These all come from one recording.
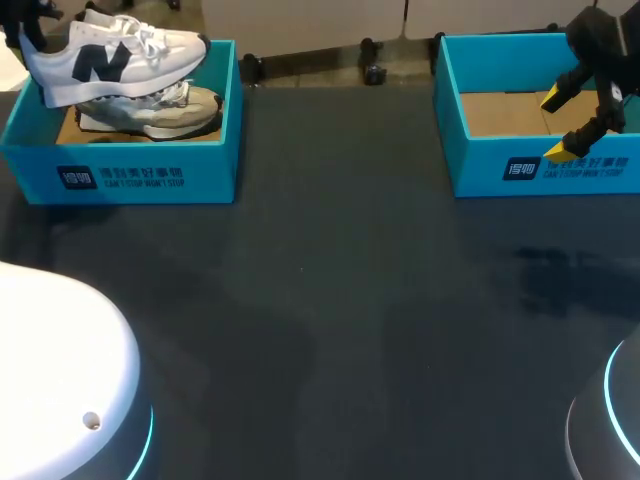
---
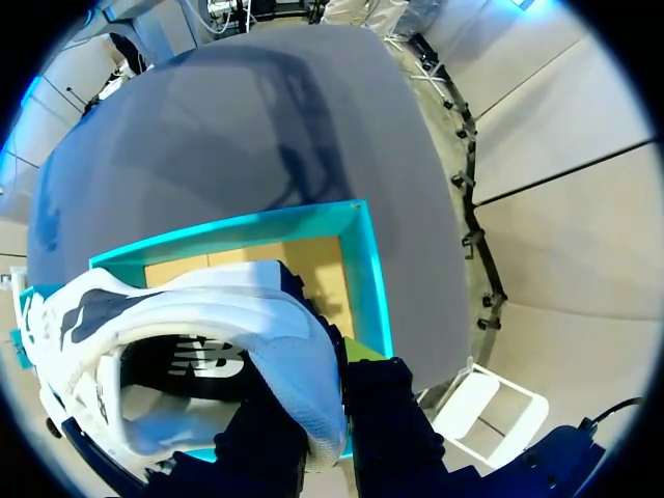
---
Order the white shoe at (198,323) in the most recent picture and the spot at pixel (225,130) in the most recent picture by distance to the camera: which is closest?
The white shoe at (198,323) in the most recent picture is closer to the camera.
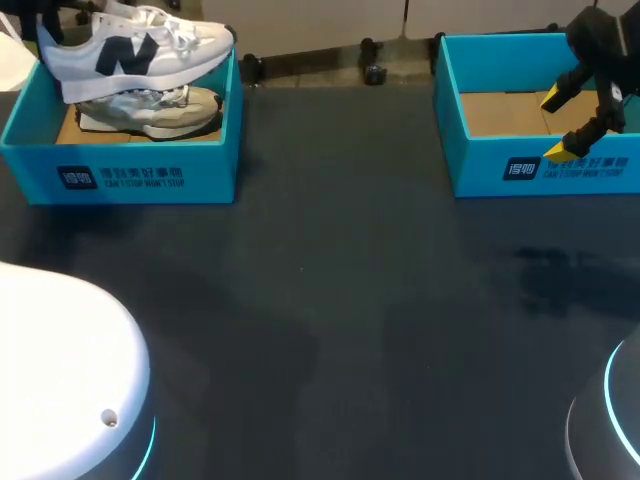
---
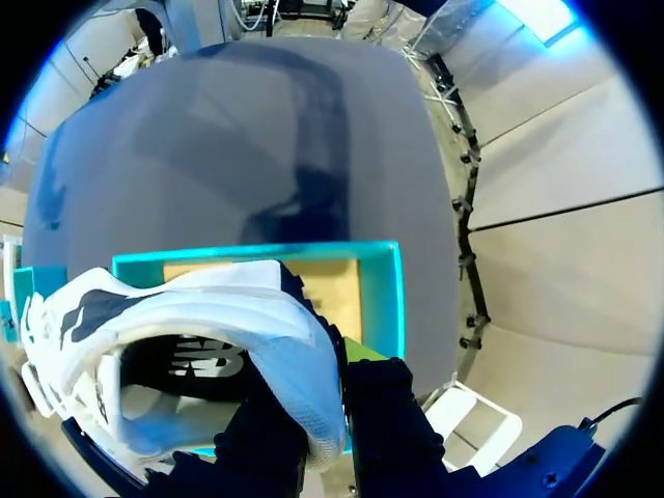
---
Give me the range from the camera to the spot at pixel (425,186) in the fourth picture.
Approximately 42.3 cm.
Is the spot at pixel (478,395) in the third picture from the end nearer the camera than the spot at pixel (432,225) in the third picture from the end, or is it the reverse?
That would be the spot at pixel (432,225) in the third picture from the end.
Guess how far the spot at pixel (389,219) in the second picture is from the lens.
It's about 35.5 cm away.
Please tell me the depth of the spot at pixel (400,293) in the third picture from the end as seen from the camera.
I'd estimate 35.1 cm.
